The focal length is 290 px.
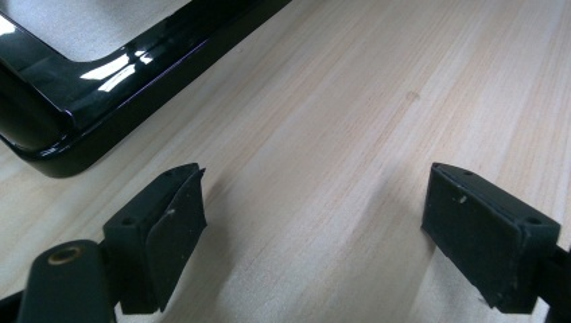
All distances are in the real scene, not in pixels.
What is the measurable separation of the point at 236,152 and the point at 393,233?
0.066 m

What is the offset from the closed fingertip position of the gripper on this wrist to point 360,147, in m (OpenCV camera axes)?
(0.020, -0.013, 0.005)

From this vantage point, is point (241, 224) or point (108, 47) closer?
point (241, 224)

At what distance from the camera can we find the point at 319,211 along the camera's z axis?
105mm

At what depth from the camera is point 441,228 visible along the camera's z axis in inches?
3.18

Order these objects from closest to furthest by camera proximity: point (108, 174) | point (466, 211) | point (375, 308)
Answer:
point (466, 211) → point (375, 308) → point (108, 174)

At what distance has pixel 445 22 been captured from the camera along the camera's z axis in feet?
0.516

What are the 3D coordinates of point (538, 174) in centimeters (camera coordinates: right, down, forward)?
(9.8, 0.5, 11.3)

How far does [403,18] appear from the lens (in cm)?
15.9

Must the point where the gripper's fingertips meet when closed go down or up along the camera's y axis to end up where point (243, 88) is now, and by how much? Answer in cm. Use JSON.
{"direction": "up", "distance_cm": 4.1}

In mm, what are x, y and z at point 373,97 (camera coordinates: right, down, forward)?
(39, -29, 131)

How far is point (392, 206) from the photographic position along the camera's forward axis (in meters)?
0.106

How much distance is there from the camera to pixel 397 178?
11.2cm

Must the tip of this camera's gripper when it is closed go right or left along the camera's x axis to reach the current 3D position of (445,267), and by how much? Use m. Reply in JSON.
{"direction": "right", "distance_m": 0.043}

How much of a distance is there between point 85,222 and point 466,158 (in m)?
0.145

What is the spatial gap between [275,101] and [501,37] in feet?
0.412

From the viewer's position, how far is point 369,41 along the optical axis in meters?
0.149

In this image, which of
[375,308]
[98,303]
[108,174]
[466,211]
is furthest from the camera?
[108,174]

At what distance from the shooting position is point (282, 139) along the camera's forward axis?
12.0cm

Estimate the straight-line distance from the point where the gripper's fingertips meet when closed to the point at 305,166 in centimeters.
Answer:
0.6

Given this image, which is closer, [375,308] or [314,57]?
[375,308]

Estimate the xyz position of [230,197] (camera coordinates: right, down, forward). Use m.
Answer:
(-0.020, 0.013, 0.107)

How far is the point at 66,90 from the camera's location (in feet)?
0.371

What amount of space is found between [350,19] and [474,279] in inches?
5.42

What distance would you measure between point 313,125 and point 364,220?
0.044 m

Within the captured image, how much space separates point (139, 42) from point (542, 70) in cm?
18.8
